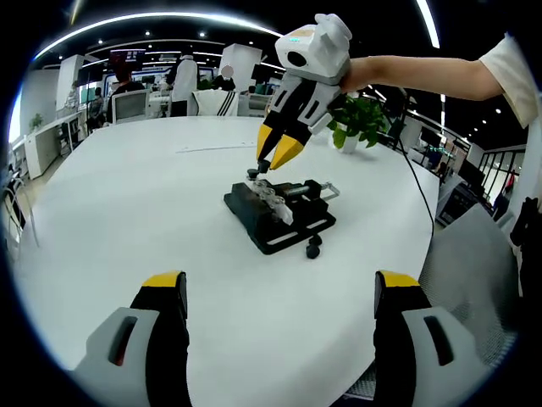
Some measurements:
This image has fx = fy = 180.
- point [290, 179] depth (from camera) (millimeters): 417
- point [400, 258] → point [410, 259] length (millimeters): 27
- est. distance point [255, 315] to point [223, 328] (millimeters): 35
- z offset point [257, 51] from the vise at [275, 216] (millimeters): 3402
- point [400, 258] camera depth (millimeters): 255
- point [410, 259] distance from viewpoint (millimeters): 254
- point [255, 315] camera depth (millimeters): 145
